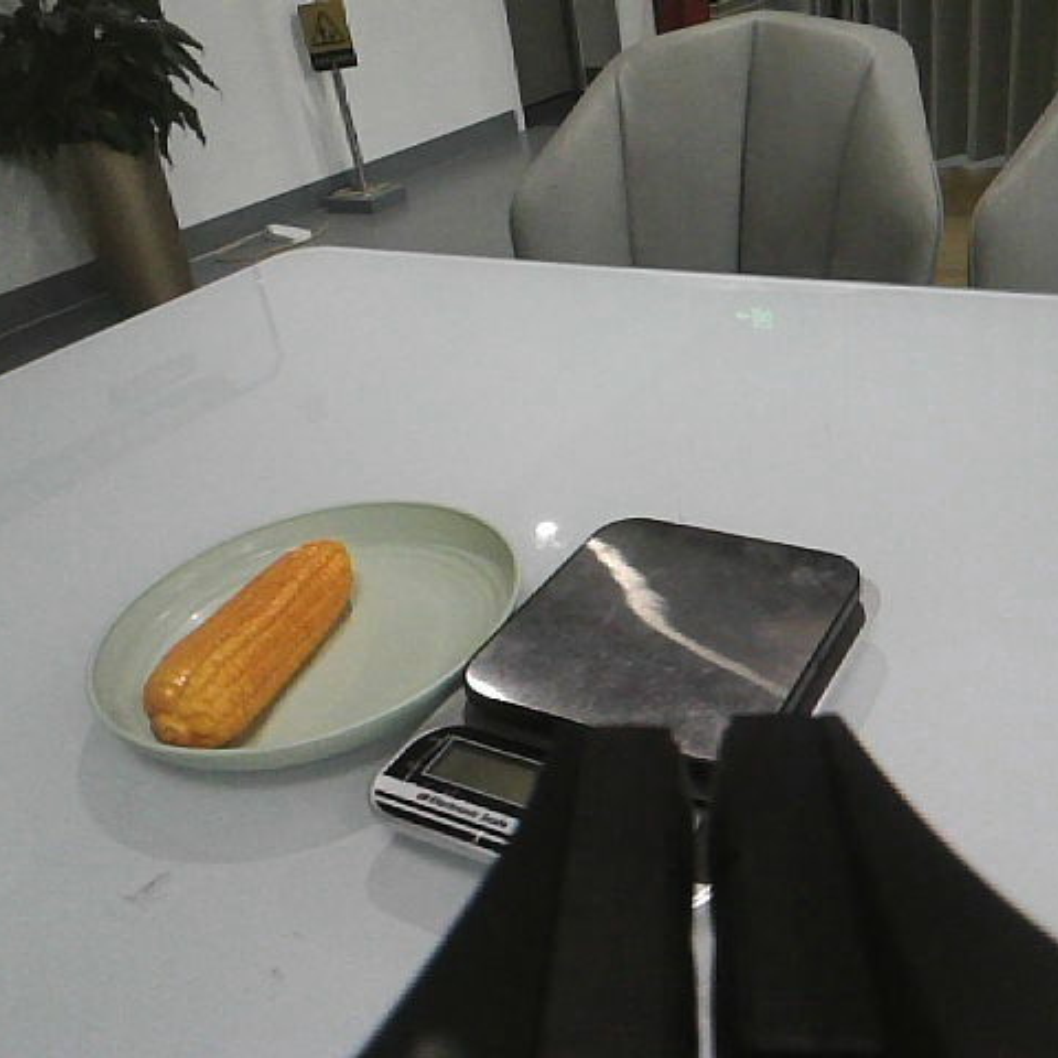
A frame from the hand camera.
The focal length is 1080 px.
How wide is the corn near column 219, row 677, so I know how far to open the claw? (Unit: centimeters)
About 4.5 cm.
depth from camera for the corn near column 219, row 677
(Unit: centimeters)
About 46.0 cm.
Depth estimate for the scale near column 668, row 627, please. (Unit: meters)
About 0.460 m.
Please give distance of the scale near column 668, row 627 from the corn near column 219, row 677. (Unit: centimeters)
About 19.1 cm.
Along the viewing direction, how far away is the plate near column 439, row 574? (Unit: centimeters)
About 57.0 cm.
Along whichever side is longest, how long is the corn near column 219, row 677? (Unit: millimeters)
About 127 mm.
